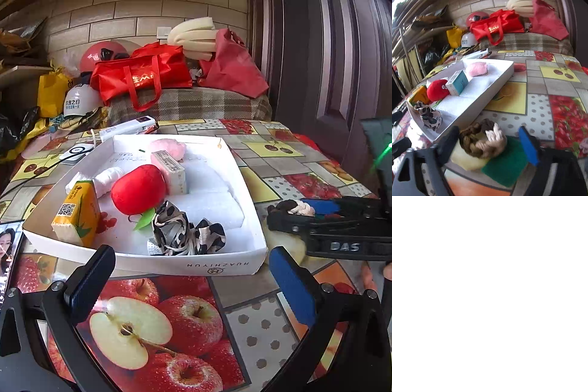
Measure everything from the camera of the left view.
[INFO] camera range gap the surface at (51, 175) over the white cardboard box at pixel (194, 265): 15.6 cm
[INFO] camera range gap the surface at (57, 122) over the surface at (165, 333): 52.2 cm
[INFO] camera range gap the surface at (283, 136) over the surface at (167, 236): 42.3 cm
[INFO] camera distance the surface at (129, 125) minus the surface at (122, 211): 22.9 cm
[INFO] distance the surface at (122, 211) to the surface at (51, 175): 24.6 cm
